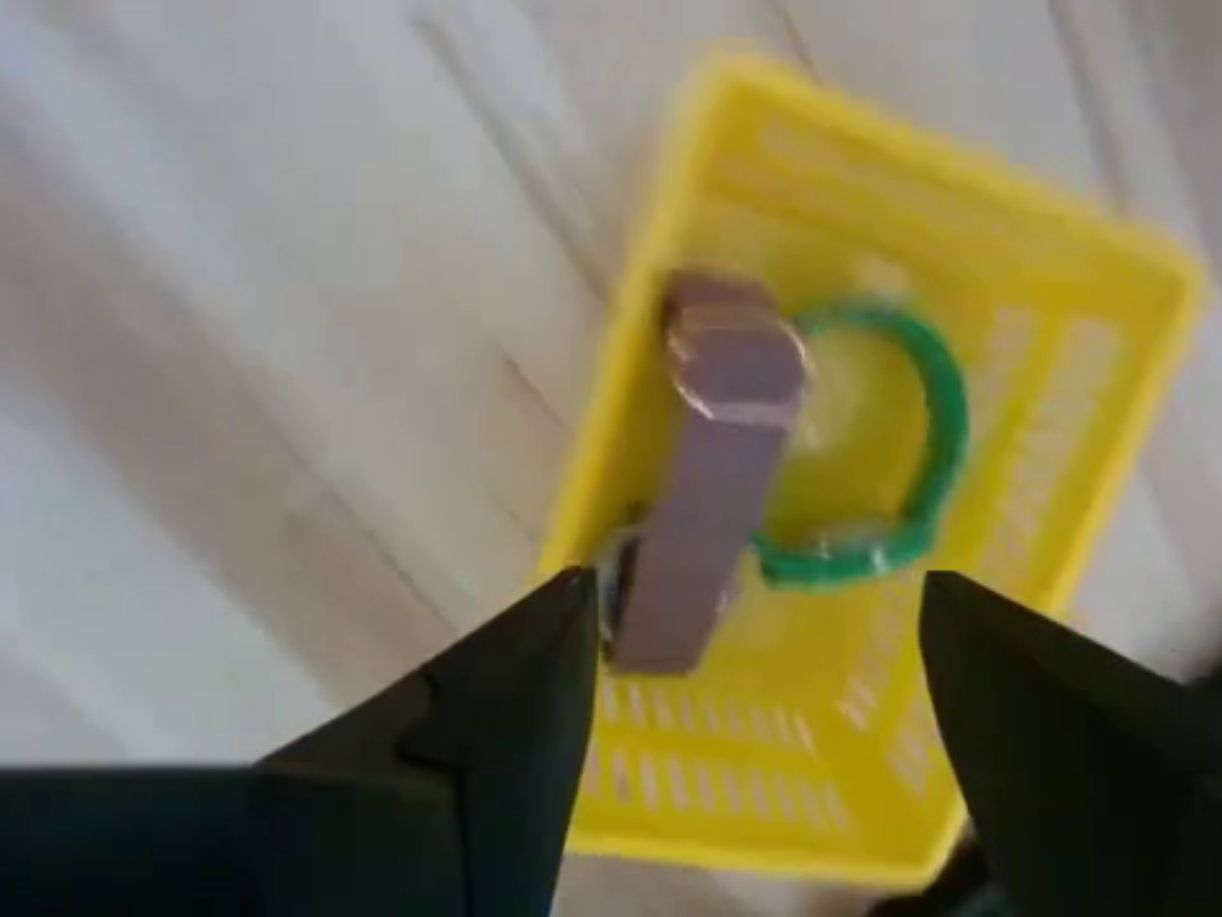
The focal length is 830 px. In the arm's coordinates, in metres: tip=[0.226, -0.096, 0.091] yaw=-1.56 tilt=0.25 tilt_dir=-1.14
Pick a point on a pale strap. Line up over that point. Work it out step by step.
Pale strap: at (703, 485)
Where the gripper would land: (667, 481)
Error right in the picture ~ 0.008 m
Error up in the picture ~ -0.002 m
Picture right, in the arm's axes = (cos(yaw), sin(yaw)) = (cos(-1.56), sin(-1.56)) = (0.011, -1.000)
Picture up, in the arm's axes = (-sin(yaw), cos(yaw)) = (1.000, 0.011)
Move = error right * picture right + error up * picture up = 0.008 * (0.011, -1.000) + (-0.002) * (1.000, 0.011) = (-0.002, -0.008) m
Goal = tip + move = (0.226, -0.096) + (-0.002, -0.008) = (0.224, -0.104) m
Distance to move = sqrt((-0.002)**2 + (-0.008)**2) = 0.008 m
Lined up already (within 0.02 m)? 0.008 < 0.02, so yes
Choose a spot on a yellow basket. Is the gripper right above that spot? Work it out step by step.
Yellow basket: at (1065, 383)
Where the gripper would land: (667, 481)
Error right in the picture ~ 0.096 m
Error up in the picture ~ 0.015 m
Picture right, in the arm's axes = (cos(yaw), sin(yaw)) = (cos(-1.56), sin(-1.56)) = (0.011, -1.000)
Picture up, in the arm's axes = (-sin(yaw), cos(yaw)) = (1.000, 0.011)
Move = error right * picture right + error up * picture up = 0.096 * (0.011, -1.000) + 0.015 * (1.000, 0.011) = (0.016, -0.096) m
Goal = tip + move = (0.226, -0.096) + (0.016, -0.096) = (0.242, -0.192) m
Distance to move = sqrt(0.016**2 + (-0.096)**2) = 0.097 m
Lined up (within 0.02 m)? 0.097 >= 0.02, so no
